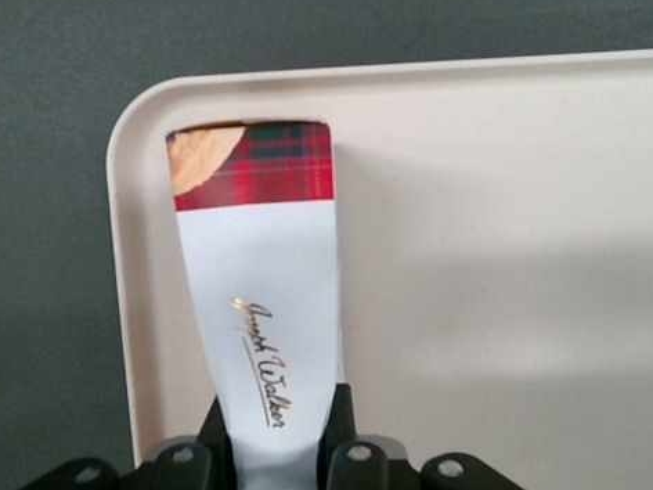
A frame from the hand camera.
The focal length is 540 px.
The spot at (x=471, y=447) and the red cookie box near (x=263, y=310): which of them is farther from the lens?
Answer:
the spot at (x=471, y=447)
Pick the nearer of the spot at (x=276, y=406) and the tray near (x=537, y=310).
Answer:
the spot at (x=276, y=406)
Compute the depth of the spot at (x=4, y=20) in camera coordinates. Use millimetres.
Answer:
214 mm
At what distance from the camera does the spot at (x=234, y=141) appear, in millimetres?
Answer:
125 mm
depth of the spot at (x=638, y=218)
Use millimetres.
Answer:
215 mm
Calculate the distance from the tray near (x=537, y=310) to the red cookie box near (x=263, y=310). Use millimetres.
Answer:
135 mm
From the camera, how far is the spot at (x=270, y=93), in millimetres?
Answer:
212 mm
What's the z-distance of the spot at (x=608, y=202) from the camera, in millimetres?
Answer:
215 mm
